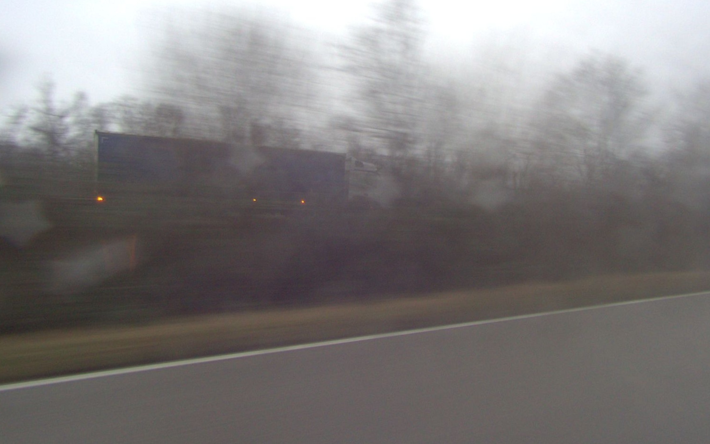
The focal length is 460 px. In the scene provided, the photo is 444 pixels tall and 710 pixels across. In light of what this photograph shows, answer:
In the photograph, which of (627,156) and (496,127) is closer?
(496,127)

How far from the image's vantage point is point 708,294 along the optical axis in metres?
9.75

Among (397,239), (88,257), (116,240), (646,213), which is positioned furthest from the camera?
(646,213)

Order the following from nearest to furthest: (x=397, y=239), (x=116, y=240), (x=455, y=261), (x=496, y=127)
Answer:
(x=116, y=240), (x=397, y=239), (x=455, y=261), (x=496, y=127)

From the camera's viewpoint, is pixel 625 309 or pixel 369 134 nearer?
pixel 625 309

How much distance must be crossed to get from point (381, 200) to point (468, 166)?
128 inches

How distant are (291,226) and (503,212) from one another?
609 cm

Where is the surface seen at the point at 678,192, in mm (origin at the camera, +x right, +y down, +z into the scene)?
(13405, -1165, 19461)

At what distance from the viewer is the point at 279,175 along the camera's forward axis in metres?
10.4

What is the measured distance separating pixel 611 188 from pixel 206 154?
15.8 m

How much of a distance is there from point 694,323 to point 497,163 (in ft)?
24.4

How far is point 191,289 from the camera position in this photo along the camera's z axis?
940cm

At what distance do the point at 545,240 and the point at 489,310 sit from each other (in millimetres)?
6888

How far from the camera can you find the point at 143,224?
26.5 ft

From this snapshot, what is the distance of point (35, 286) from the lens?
287 inches

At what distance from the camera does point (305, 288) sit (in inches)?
467

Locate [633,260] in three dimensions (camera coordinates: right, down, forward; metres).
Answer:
(11.42, 1.53, 19.28)

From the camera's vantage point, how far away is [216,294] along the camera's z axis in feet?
28.4

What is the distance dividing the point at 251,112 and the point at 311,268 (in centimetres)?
437

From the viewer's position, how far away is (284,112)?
43.6 ft

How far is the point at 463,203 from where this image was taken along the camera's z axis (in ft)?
45.6

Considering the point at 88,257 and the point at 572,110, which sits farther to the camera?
the point at 572,110

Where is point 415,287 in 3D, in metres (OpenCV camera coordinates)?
(1.54, 1.61, 11.94)
